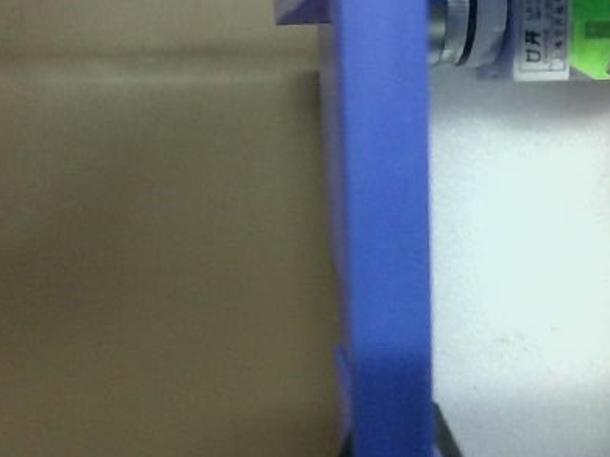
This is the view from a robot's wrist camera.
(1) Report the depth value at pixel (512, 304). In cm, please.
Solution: around 27.8 cm
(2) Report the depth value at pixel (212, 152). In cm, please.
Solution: around 26.5 cm
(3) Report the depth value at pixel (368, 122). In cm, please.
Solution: around 9.1 cm
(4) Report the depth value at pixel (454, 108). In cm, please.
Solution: around 26.2 cm
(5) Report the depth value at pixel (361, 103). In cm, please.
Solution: around 9.0 cm
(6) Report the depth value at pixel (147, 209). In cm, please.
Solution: around 26.8 cm
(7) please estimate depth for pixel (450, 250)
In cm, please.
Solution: around 27.3 cm
